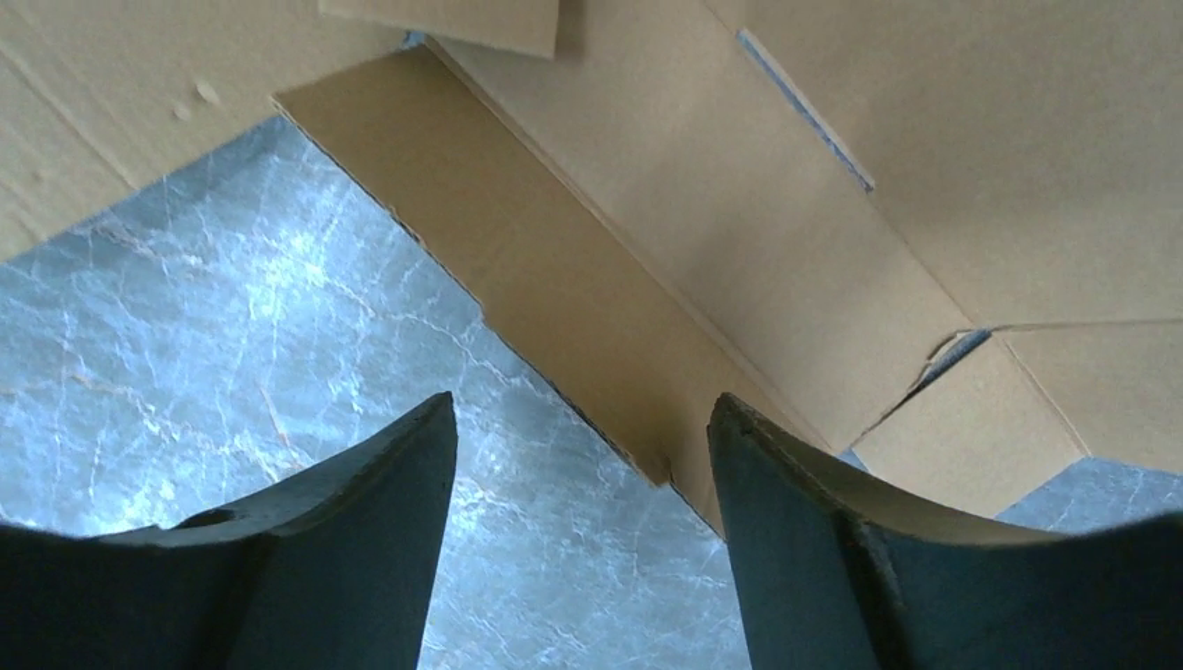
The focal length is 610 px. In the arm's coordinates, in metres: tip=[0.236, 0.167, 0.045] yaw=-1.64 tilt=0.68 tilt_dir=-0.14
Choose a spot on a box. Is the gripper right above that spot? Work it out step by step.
Box: at (802, 203)
Where the gripper would land: (582, 404)
Error right in the image ≈ 0.068 m
Error up in the image ≈ 0.050 m
Image right, in the arm's axes = (cos(yaw), sin(yaw)) = (cos(-1.64), sin(-1.64)) = (-0.069, -0.998)
Image up, in the arm's axes = (-sin(yaw), cos(yaw)) = (0.998, -0.069)
Move = error right · image right + error up · image up = 0.068 · (-0.069, -0.998) + 0.050 · (0.998, -0.069) = (0.045, -0.071) m
Goal = tip + move = (0.236, 0.167) + (0.045, -0.071) = (0.281, 0.096) m
Length of the move = √(0.045² + (-0.071)²) = 0.084 m
Lined up (within 0.02 m)? 0.084 ≥ 0.02, so no
